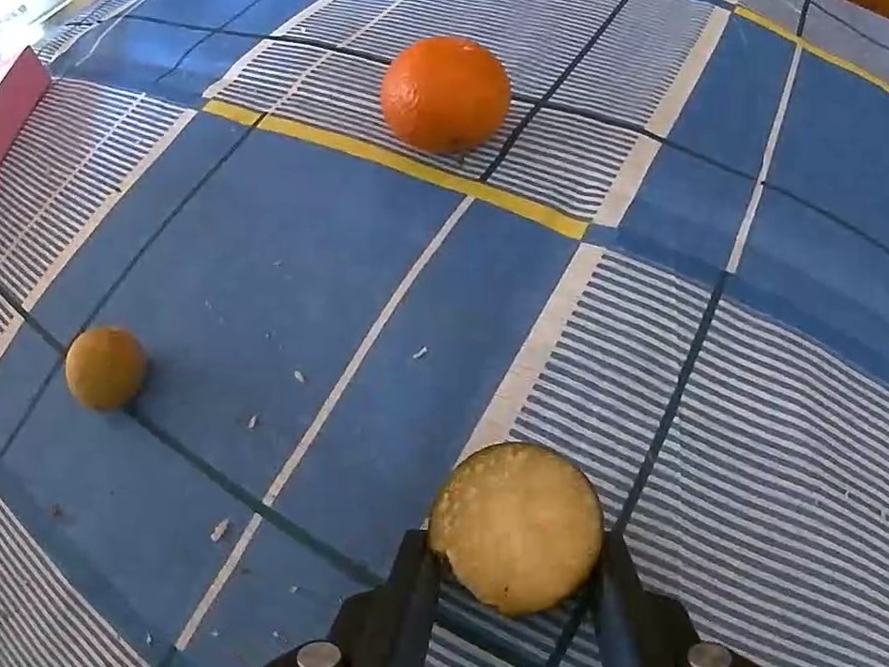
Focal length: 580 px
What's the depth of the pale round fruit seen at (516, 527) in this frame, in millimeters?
Roughly 104 millimeters.
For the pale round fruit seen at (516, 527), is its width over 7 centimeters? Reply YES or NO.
NO.
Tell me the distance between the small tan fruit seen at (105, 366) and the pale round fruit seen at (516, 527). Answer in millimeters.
I'd say 114 millimeters.
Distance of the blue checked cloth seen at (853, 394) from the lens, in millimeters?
Depth: 136 millimeters.
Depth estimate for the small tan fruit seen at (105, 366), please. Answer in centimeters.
It's 12.4 centimeters away.
